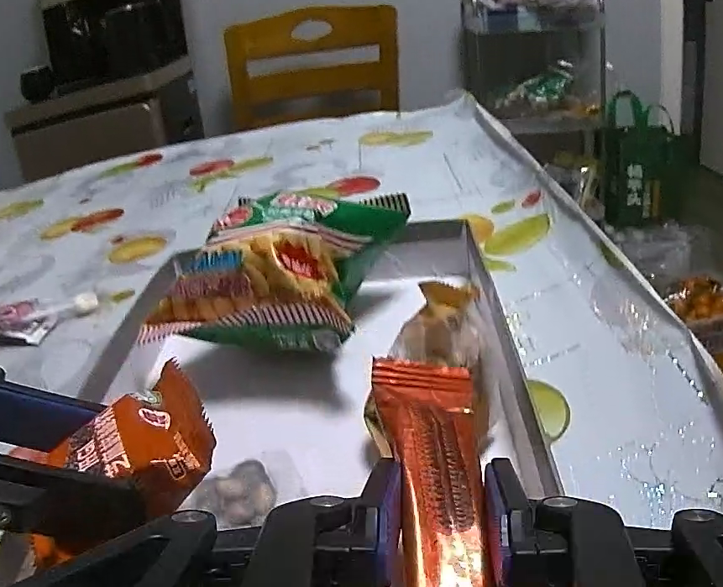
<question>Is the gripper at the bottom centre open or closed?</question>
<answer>It is closed around a shiny orange-red packet.</answer>
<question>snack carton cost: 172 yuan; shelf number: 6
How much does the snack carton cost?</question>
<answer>The snack carton costs 172 yuan.</answer>
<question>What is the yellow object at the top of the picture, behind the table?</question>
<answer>It is a wooden chair.</answer>
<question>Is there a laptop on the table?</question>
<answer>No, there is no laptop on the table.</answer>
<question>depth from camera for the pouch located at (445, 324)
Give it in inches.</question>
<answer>8.7 inches</answer>
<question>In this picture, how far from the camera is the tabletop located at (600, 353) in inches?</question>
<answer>10.8 inches</answer>
